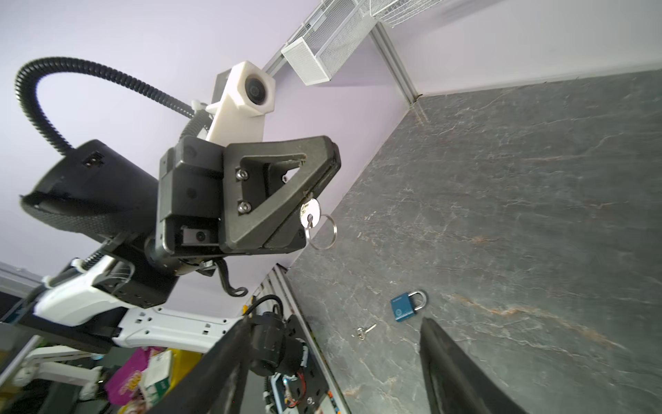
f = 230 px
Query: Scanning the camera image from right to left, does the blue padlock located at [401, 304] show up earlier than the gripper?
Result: yes
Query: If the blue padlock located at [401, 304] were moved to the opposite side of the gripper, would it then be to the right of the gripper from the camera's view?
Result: no
